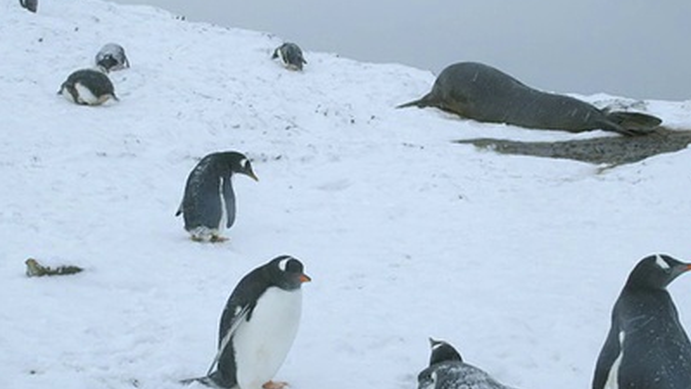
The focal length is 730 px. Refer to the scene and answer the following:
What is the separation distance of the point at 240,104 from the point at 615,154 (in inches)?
322

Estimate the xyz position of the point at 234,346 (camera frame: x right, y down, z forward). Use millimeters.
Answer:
(-871, 1185, 5677)

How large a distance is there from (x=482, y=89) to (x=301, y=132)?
4830mm

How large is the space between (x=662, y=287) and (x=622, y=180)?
6.72m

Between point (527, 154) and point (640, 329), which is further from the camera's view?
point (527, 154)

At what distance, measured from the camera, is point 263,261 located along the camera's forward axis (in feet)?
30.5

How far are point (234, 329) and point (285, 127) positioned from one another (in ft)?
35.3

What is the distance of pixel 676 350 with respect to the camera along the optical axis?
5.50 metres

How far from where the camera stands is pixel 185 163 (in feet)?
44.1

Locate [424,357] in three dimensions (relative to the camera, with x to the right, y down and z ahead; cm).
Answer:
(74, 153, 691)

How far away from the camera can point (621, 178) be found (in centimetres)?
1221

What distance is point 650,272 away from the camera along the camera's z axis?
228 inches

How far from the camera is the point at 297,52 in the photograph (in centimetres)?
2071

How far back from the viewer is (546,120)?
55.8 feet

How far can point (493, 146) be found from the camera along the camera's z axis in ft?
50.1

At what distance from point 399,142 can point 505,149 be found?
7.24ft

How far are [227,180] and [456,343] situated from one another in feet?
13.6

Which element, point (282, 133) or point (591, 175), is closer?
point (591, 175)

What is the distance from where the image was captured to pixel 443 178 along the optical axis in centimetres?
1304

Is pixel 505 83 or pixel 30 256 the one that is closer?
pixel 30 256

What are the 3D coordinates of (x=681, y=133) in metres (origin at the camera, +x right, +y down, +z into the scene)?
(7.01, -1.27, 15.41)

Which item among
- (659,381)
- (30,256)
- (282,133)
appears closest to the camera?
(659,381)

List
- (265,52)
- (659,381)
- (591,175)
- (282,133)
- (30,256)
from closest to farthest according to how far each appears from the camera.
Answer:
(659,381)
(30,256)
(591,175)
(282,133)
(265,52)
